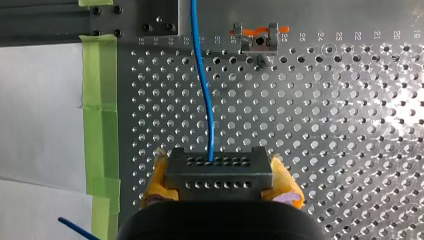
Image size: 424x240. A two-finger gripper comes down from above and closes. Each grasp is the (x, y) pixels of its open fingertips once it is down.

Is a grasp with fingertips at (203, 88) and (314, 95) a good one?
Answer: No

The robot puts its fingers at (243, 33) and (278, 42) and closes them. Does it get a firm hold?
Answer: No

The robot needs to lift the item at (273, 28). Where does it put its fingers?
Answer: [[257, 58], [262, 17]]

